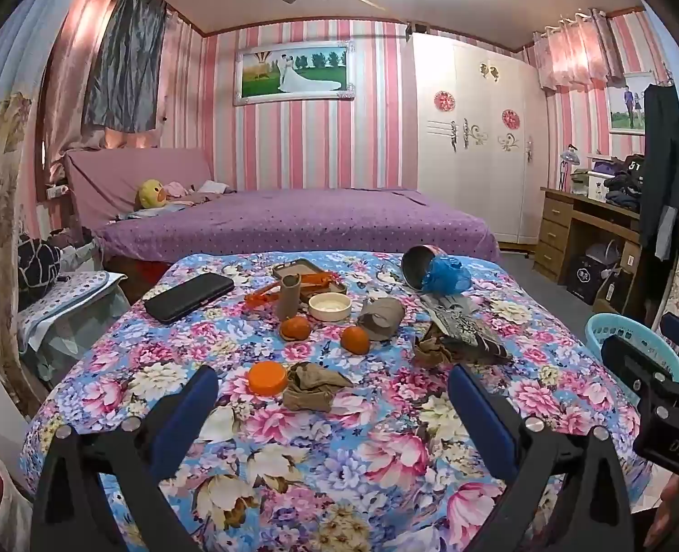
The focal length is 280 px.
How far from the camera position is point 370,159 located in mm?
2888

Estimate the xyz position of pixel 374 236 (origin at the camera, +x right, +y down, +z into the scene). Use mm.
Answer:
(143, -161, 1141)

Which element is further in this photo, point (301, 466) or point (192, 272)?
point (192, 272)

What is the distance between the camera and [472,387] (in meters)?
0.083

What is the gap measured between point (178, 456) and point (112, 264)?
1.605 metres

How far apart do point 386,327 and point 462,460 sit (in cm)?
17.9

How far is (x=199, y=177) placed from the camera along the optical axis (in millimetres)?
2586

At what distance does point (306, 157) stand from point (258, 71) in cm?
123.8

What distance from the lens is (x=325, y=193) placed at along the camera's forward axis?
2277 millimetres

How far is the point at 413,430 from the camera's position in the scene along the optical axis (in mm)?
207

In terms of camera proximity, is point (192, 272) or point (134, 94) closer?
point (192, 272)

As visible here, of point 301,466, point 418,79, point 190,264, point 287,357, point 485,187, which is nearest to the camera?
point 301,466

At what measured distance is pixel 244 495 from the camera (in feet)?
0.475

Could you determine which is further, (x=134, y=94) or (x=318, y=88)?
(x=318, y=88)

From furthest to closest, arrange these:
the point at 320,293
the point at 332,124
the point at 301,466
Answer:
1. the point at 332,124
2. the point at 320,293
3. the point at 301,466

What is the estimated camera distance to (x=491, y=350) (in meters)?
0.257

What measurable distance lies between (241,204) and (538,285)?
2229mm

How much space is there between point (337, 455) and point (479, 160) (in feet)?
9.201

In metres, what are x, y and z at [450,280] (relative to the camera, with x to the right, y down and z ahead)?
(0.156, 0.005, 0.374)

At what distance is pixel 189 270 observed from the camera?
1.715ft

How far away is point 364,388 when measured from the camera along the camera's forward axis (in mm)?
259

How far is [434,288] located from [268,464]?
323mm

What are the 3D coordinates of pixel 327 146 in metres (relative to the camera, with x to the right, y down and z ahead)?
(-0.124, -1.415, 2.831)
